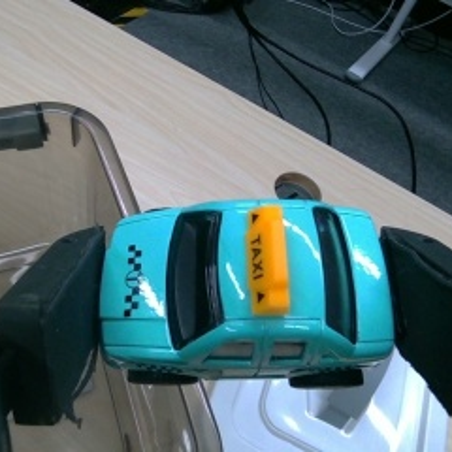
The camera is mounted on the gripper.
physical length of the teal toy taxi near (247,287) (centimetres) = 5.9
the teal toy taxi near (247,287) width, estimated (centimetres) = 3.6
